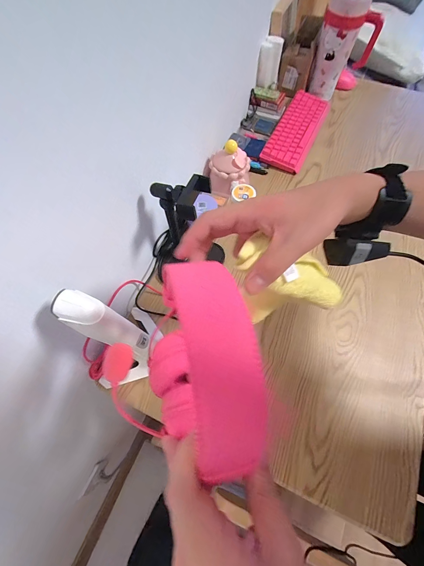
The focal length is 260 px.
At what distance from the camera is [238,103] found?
77.6cm

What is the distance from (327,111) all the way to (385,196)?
2.320ft

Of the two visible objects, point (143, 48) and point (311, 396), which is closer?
point (311, 396)

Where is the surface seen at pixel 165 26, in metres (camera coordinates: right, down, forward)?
(-0.115, -0.639, 0.659)

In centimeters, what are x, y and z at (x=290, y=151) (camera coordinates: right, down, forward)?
(20.9, -34.9, 70.5)

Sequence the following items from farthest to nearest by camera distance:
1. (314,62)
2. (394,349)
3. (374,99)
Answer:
(374,99), (314,62), (394,349)

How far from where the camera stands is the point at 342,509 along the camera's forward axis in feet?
1.359

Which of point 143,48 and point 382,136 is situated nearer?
point 143,48

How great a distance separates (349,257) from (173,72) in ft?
2.496

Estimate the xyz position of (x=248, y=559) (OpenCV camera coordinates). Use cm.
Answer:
(1.9, 14.5, 13.9)

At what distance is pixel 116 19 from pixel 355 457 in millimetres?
1085

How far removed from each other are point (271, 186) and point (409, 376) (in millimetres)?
530

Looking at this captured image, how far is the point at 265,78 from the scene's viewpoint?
757 millimetres

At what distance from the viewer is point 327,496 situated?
0.424 m

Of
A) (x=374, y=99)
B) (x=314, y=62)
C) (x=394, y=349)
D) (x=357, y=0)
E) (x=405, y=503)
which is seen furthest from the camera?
(x=374, y=99)

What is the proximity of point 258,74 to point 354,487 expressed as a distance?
0.978 meters

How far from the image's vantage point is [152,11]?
0.626m

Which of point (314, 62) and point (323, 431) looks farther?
point (314, 62)

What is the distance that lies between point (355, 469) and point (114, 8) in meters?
1.098

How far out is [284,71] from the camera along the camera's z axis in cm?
76.4

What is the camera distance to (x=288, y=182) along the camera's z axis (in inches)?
27.74

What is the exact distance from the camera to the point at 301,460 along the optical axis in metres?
0.451

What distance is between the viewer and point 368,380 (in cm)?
49.3
